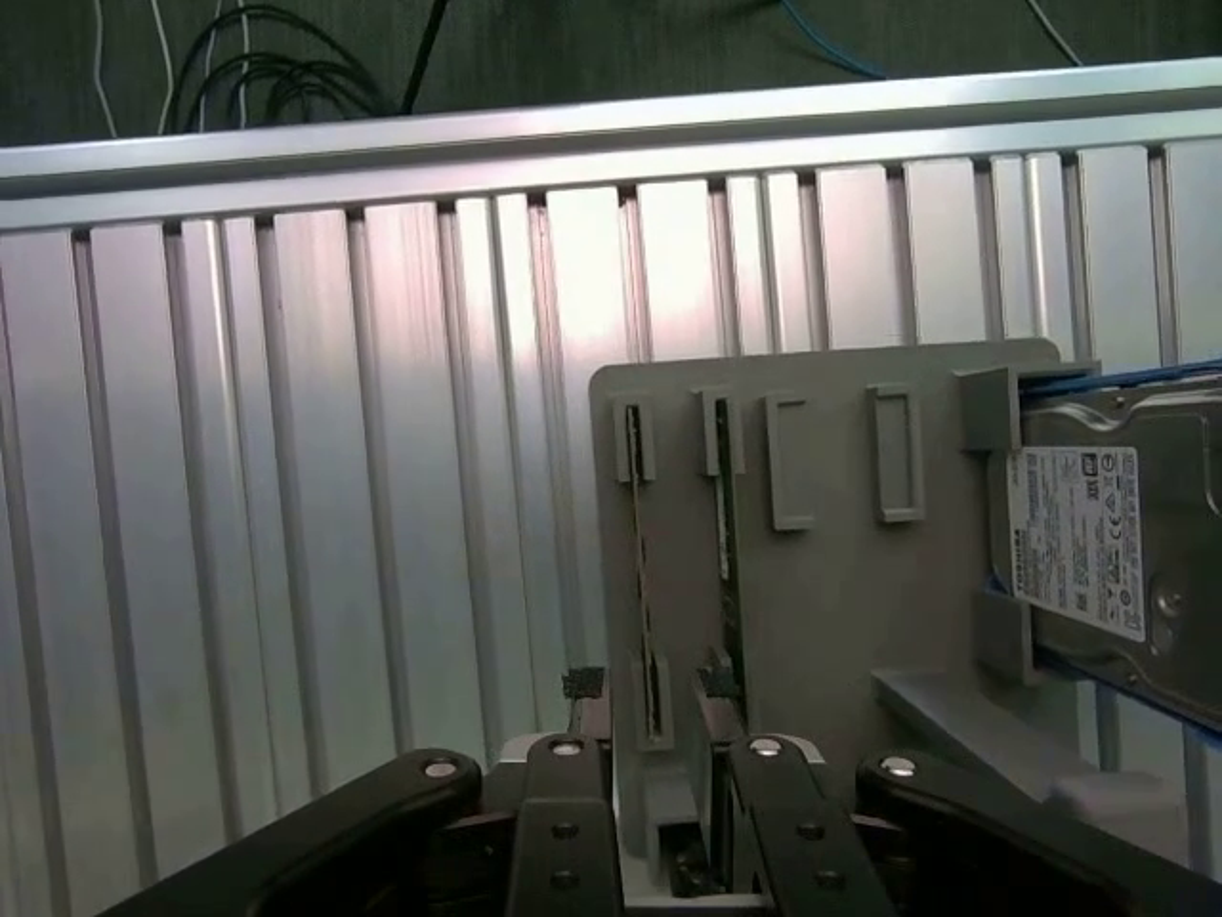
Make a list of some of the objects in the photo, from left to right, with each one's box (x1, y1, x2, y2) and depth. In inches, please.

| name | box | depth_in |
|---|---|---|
| black cable | [183, 52, 382, 132] | 45.5 |
| black cable | [265, 61, 372, 122] | 45.6 |
| black cable | [399, 0, 449, 115] | 41.5 |
| gray plastic holder | [590, 340, 1064, 854] | 12.7 |
| gray plastic holder | [959, 361, 1100, 453] | 11.9 |
| gray plastic holder | [972, 590, 1044, 686] | 12.0 |
| blue cable | [1022, 359, 1222, 399] | 9.4 |
| blue cable | [1035, 646, 1222, 751] | 11.1 |

